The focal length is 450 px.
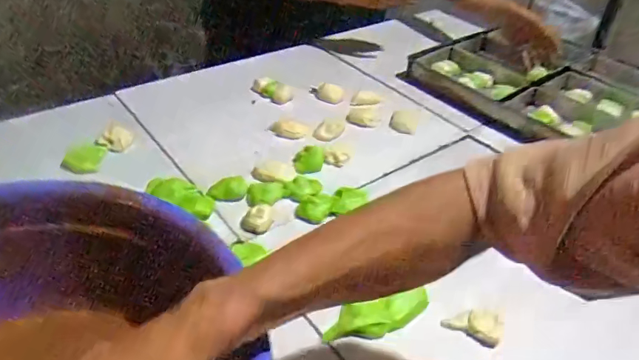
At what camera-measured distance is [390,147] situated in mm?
846

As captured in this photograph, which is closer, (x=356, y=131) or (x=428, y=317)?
(x=428, y=317)

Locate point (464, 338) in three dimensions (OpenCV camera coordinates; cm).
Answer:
(16.0, 17.5, 50.2)

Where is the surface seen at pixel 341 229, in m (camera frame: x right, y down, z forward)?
(0.015, 0.034, 0.314)

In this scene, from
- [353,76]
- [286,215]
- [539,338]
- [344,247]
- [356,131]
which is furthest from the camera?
[356,131]

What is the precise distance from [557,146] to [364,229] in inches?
5.37

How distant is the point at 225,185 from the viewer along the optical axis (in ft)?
2.129

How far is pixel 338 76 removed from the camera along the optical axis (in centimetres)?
72.6

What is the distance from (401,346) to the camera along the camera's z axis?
0.493 m

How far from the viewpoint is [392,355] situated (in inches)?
19.03

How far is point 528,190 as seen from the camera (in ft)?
0.983

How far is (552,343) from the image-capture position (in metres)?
0.487

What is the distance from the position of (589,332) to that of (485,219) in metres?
0.277

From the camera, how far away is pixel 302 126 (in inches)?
32.60

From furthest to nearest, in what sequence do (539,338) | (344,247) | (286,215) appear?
(286,215)
(539,338)
(344,247)

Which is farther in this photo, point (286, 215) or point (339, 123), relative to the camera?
point (339, 123)

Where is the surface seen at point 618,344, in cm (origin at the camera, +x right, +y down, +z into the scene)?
(30.8, 16.8, 47.1)

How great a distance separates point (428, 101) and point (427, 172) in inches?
5.04

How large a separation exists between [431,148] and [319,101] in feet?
0.795

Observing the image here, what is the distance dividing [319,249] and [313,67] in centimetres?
47.6

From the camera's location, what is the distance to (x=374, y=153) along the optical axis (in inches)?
32.50

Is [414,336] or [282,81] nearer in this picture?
[414,336]

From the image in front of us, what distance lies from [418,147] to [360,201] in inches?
9.59
